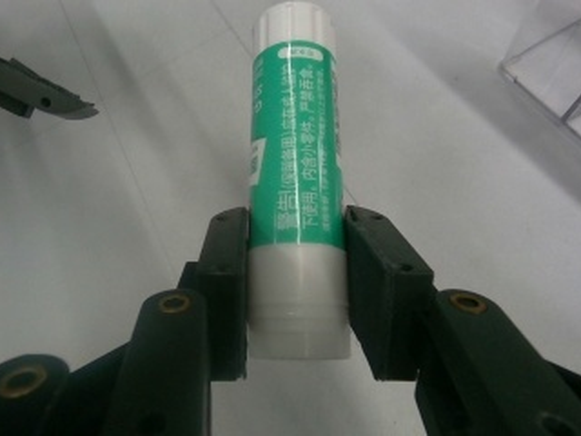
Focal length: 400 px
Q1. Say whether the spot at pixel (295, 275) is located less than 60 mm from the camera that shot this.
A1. no

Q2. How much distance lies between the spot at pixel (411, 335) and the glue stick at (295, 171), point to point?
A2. approx. 40 mm

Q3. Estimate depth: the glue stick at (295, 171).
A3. approx. 87 mm

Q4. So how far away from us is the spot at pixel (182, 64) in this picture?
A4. approx. 237 mm

